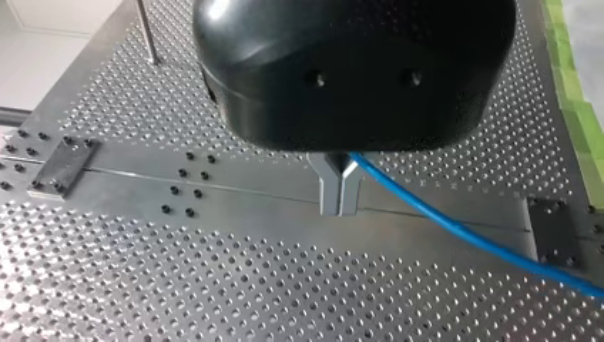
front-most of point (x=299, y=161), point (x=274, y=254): Point (x=274, y=254)
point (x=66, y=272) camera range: 47.9 cm
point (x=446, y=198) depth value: 55.7 cm
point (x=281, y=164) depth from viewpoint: 58.7 cm
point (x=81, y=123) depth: 62.4 cm
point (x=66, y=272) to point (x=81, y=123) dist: 24.3 cm
